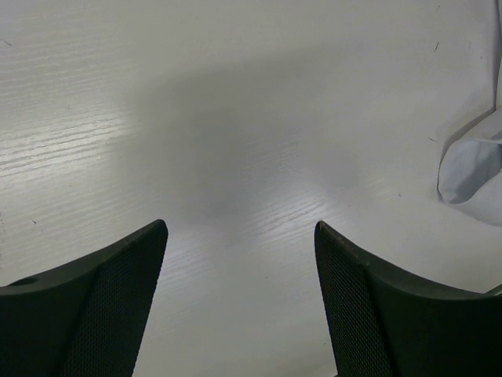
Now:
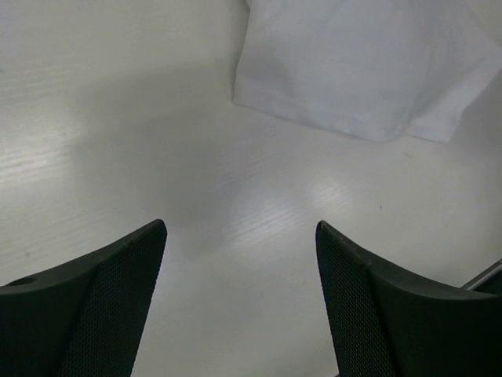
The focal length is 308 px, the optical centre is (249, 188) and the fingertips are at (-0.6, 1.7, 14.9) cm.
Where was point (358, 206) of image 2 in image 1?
[379, 196]
